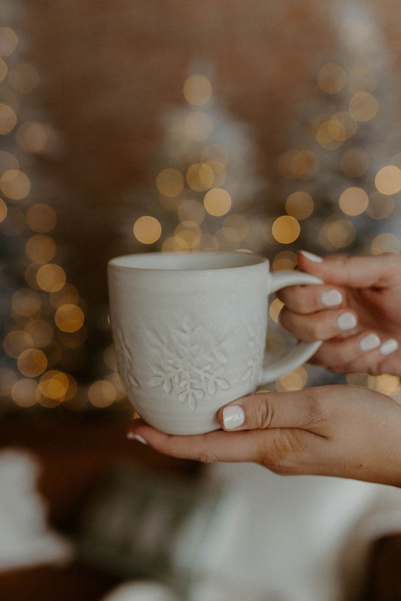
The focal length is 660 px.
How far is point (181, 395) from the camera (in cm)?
35.8
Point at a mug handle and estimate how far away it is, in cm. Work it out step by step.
Position in the image: (300, 347)
Opposite edges: (285, 374), (296, 271)
Size in pixels = √((296 − 285)² + (374 − 271)²) = 104 px
Actual size ≈ 6.5 cm
Depth = focal length × actual size / size in pixels = 660 × 6.5 / 104 = 41.2 cm
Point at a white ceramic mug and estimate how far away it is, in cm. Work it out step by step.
Position in the image: (195, 333)
Opposite edges: (126, 392), (299, 271)
Size in pixels = √((299 − 126)² + (392 − 271)²) = 211 px
Actual size ≈ 11.3 cm
Depth = focal length × actual size / size in pixels = 660 × 11.3 / 211 = 35.3 cm
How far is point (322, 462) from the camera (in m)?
0.407
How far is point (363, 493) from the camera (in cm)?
54.4
